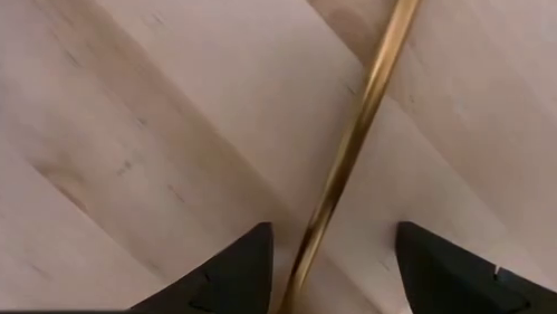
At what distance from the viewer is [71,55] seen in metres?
0.103

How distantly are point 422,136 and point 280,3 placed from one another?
0.050 m

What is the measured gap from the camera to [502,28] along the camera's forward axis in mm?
86

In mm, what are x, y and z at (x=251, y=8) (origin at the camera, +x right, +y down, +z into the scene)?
(-7, -37, 93)

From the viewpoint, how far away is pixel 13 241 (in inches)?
4.70

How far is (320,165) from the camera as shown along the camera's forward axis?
10.0 centimetres

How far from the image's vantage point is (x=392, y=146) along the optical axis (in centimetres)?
9.6

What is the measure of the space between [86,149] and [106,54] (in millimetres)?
28

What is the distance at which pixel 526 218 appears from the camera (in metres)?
0.095

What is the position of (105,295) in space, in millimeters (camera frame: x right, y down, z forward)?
(-56, 45, 120)

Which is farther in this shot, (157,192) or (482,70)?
(157,192)

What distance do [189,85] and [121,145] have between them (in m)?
0.027

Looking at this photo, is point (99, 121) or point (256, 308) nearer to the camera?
point (256, 308)

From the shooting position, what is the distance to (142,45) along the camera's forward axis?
99 mm

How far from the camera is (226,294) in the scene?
6.2 cm

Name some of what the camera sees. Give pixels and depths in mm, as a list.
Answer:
- single gold spoon (365,104): 94 mm

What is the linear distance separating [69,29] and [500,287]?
0.388ft
